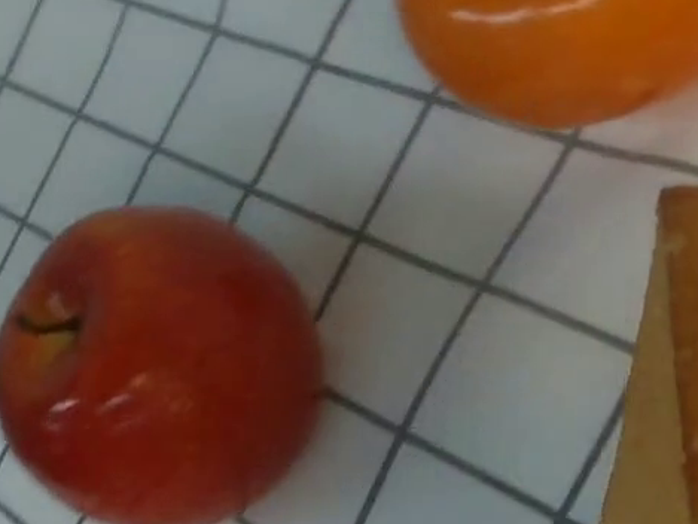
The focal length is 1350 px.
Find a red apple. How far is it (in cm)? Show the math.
Pixel: (158, 343)
Edges: (24, 284), (295, 457)
Size in the image = sqrt((295 - 24)**2 + (457 - 284)**2) = 322 px
Real size ~ 7.7 cm
Depth = focal length * real size / size in the image = 1350 * 7.7 / 322 = 32.3 cm
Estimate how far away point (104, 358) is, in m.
0.300
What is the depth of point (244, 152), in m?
0.400
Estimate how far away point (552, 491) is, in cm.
30.4
